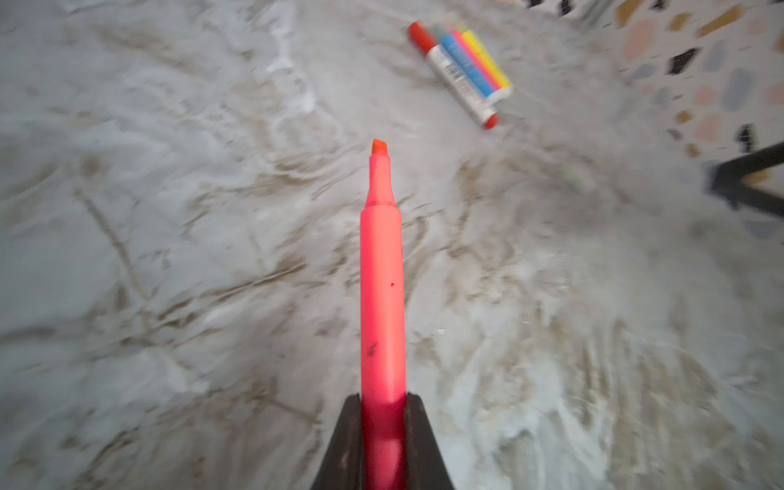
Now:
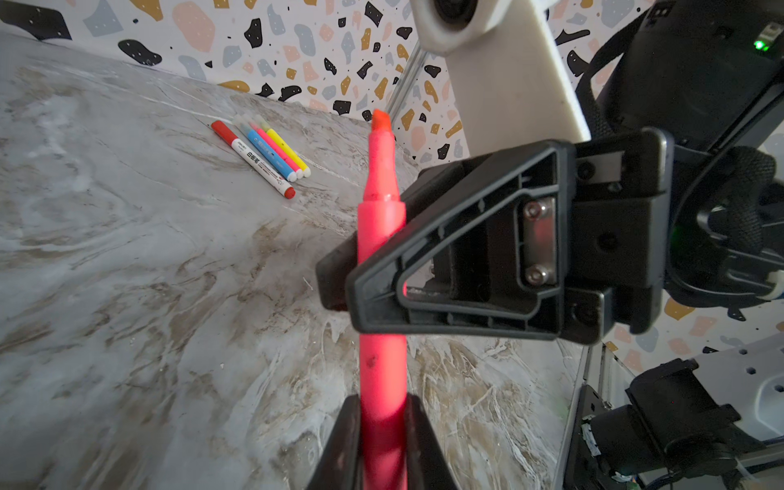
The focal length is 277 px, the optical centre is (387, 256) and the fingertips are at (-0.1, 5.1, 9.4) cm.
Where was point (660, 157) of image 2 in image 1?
out of view
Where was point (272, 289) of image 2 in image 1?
[479, 247]
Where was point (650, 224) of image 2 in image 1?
out of view
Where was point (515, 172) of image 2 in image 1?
out of view
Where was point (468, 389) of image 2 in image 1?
[705, 426]
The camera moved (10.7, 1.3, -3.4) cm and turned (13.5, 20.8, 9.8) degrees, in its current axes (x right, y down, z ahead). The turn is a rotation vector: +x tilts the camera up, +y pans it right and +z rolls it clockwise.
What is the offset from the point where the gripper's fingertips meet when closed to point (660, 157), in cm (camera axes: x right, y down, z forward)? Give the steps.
In image 1: out of view, so can't triangulate
Depth ≈ 8.7 cm
Right of the camera = (x − centre x) × depth / focal length = (660 − 387) × 8.7 / 277 = 8.6 cm
Down from the camera = (y − centre y) × depth / focal length = (157 − 256) × 8.7 / 277 = -3.1 cm
Offset = (right, down, depth) − fingertips = (8.6, -3.1, 8.7) − (-0.1, 5.1, 9.4) = (8.7, -8.2, -0.7) cm
Between the fingers? no
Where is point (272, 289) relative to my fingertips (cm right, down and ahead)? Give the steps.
In image 1: (479, 247)
Lens distortion: small
Corrected for the turn = (479, 247) rotated by (-13.5, -20.8, -9.8) degrees = (379, 306)
Disparity in x = 379 − 272 = 107 px
Pixels from centre = 379 − 387 = -8 px
Depth = (focal length × move right − pixels from centre × move ahead) / disparity = (277 × 10.7 − (-8) × (-3.4)) / 107 = (2963.9 − 27.2) / 107 = 2936.7 / 107 = 27.4 cm
Right of the camera ≈ -11.4 cm
Down from the camera ≈ 3.0 cm
Offset = (right, down, depth) − fingertips = (-11.4, 3.0, 27.4) − (-0.1, 5.1, 9.4) = (-11.3, -2.1, 18.0) cm
Between the fingers? no
